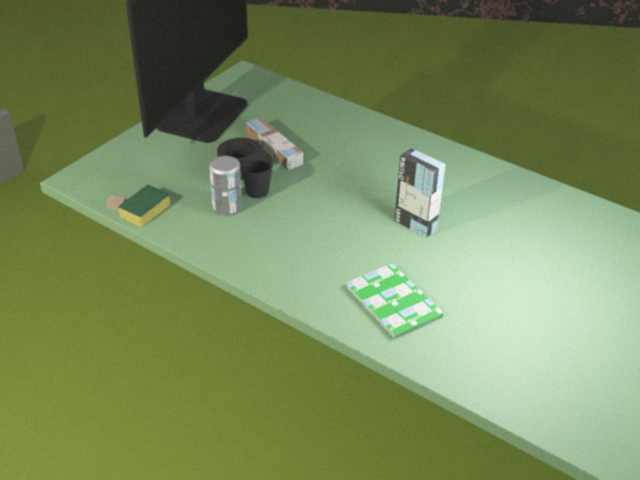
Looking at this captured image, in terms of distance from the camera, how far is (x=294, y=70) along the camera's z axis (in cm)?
390.5

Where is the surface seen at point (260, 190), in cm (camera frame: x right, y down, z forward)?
(-13.5, -11.2, 201.9)

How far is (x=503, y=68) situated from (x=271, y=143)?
2.098 metres

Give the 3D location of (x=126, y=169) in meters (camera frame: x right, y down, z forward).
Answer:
(-0.461, -0.168, 2.116)

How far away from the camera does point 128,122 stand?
3563 mm

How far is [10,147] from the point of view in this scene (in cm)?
319.7

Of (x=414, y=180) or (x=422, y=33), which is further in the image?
(x=422, y=33)

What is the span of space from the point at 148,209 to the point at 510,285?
79.3cm

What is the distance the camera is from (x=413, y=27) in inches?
166.89

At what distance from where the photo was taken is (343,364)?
2.589 metres

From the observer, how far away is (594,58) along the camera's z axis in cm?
403.2

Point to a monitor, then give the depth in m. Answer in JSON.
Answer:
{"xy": [184, 62], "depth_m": 2.123}

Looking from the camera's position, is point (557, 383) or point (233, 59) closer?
point (557, 383)

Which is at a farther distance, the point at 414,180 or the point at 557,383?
the point at 414,180

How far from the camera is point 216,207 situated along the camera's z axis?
6.479 feet

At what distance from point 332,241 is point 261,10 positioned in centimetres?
269.7

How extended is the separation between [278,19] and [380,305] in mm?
2811

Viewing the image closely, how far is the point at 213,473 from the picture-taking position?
7.529ft
